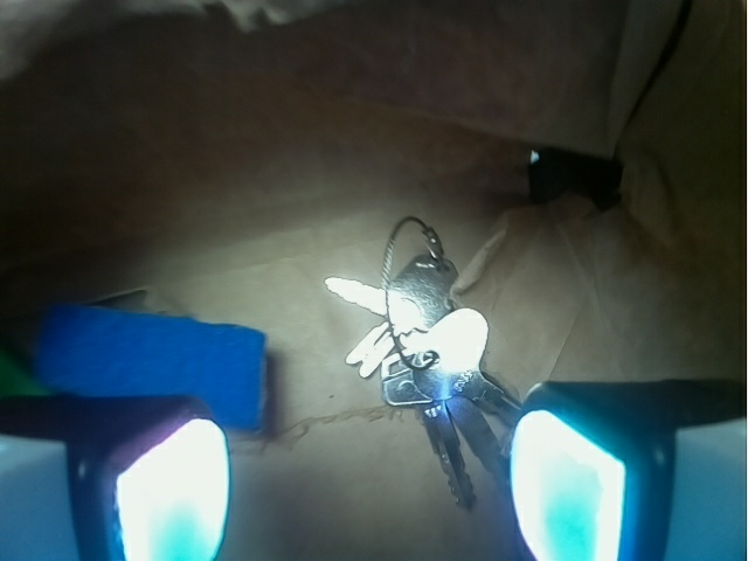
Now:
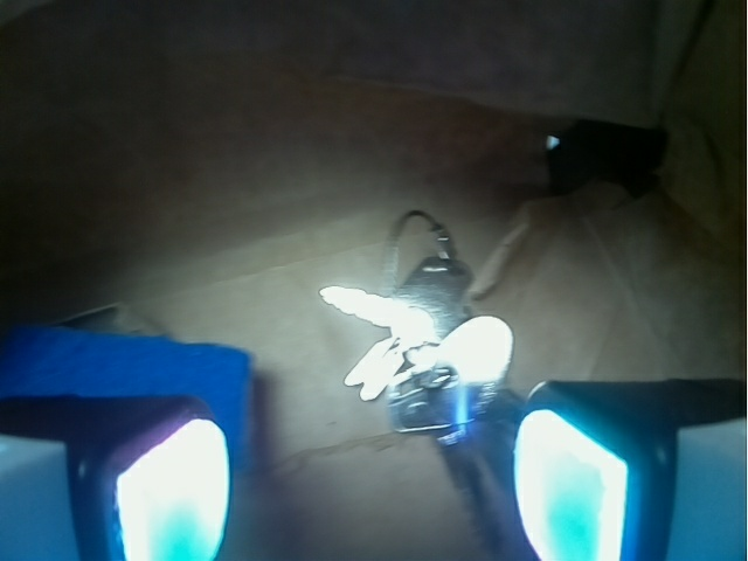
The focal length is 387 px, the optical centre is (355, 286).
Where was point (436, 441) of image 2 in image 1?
[420, 413]
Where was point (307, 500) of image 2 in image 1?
[309, 461]
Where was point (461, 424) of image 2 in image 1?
[441, 400]
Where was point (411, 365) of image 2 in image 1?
[402, 348]
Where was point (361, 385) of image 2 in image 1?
[360, 363]
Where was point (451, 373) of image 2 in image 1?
[434, 356]
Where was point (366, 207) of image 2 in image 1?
[366, 208]
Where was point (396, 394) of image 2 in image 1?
[388, 373]
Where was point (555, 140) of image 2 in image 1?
[536, 155]
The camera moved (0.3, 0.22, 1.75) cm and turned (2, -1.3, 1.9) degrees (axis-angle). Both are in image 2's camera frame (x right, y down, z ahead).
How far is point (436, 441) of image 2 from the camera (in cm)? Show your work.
Same point in image 1: (420, 413)
Lens distortion: small
With the camera's turn undone = (420, 413) rotated by (-2, 1.3, -1.9) degrees = (434, 426)
Parallax in y = 426 − 441 = -15 px
Pixels from centre = 426 − 286 = 140 px
Depth = (focal length × move down − pixels from centre × move ahead) ÷ parallax = (387 × 0.22 − 140 × 1.75) ÷ (-15) = (85.14 − 245) ÷ (-15) = -159.86 ÷ (-15) = 10.7 cm
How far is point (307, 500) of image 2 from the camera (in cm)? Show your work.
Same point in image 1: (309, 461)
Lens distortion: small
With the camera's turn undone = (309, 461) rotated by (-2, 1.3, -1.9) degrees = (323, 478)
Parallax in y = 478 − 500 = -22 px
Pixels from centre = 478 − 286 = 192 px
Depth = (focal length × move down − pixels from centre × move ahead) ÷ parallax = (387 × 0.22 − 192 × 1.75) ÷ (-22) = (85.14 − 336) ÷ (-22) = -250.86 ÷ (-22) = 11.4 cm
